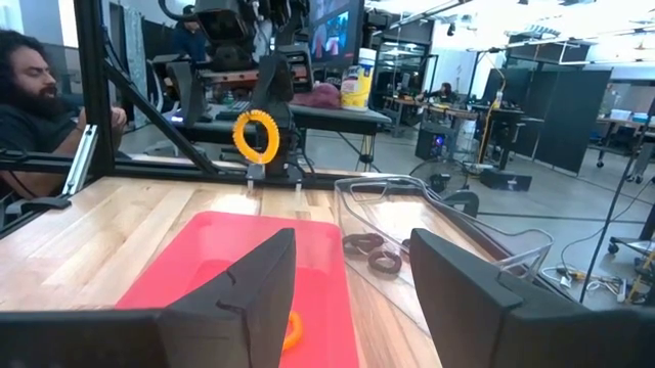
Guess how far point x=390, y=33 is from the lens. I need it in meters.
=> 5.27m
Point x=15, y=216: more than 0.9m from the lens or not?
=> Nope
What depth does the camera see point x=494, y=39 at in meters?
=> 4.95m
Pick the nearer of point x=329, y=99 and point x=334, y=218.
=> Point x=334, y=218
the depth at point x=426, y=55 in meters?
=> 5.16m
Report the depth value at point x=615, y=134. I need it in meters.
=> 4.49m
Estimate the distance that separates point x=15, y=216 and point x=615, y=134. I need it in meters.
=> 6.04m
